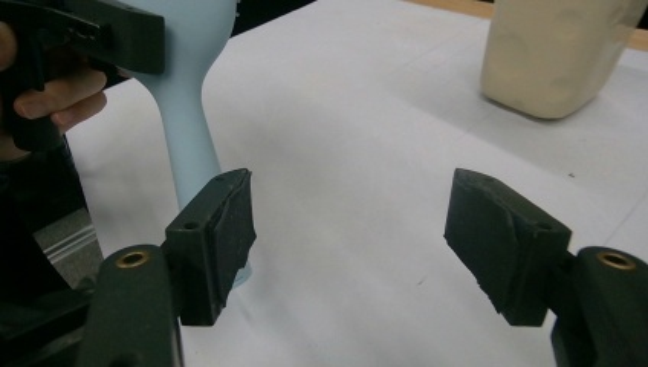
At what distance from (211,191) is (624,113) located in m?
0.332

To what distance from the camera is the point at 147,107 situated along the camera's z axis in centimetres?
38.8

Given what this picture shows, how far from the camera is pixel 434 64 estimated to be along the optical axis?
36.4 cm

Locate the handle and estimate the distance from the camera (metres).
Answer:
(187, 138), 0.156 metres

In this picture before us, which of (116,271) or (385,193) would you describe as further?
(385,193)

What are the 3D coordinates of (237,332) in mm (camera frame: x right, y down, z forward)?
(-50, 86, 191)

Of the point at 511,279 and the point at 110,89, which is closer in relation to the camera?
the point at 511,279

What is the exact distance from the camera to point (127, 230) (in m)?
0.260

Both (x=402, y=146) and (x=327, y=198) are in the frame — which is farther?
(x=402, y=146)

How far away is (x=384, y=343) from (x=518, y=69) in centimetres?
22.7

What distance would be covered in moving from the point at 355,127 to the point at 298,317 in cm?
17.7

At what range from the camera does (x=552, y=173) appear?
236 millimetres

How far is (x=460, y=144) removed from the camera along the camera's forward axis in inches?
10.65

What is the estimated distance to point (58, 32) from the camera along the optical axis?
0.446ft

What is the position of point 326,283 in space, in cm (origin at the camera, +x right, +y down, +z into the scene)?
(0.2, 6.2, 20.4)

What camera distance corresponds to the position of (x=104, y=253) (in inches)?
9.78

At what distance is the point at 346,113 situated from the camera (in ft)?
1.062

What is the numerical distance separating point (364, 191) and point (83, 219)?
1.327 m
